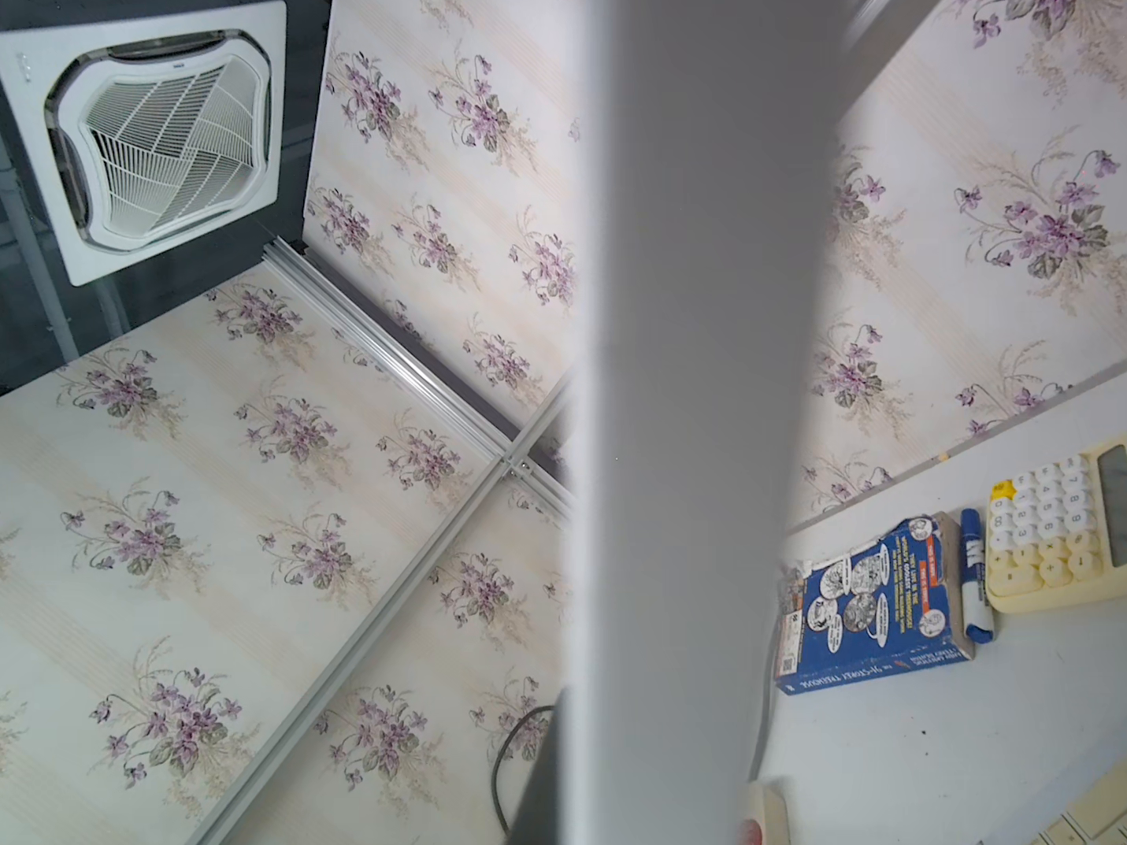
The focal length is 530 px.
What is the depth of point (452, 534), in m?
0.87
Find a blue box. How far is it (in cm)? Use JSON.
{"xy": [872, 621], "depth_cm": 49.4}
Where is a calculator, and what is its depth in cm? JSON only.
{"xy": [1092, 533], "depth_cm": 38.2}
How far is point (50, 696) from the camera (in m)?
0.58
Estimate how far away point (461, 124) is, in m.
0.75
